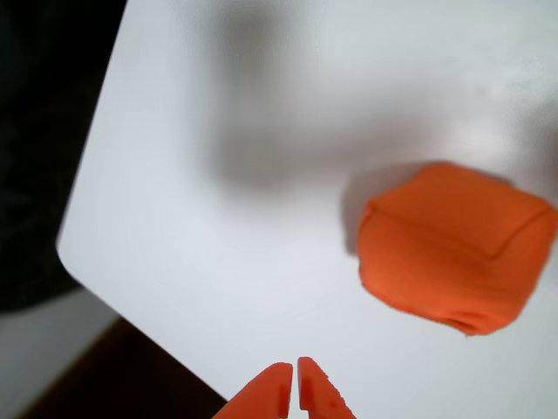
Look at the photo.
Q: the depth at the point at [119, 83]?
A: 21.7 centimeters
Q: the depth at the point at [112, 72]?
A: 21.6 centimeters
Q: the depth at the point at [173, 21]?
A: 19.1 centimeters
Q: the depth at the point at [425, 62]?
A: 15.1 centimeters
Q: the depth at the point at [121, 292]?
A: 30.0 centimeters
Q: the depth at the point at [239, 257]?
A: 24.4 centimeters
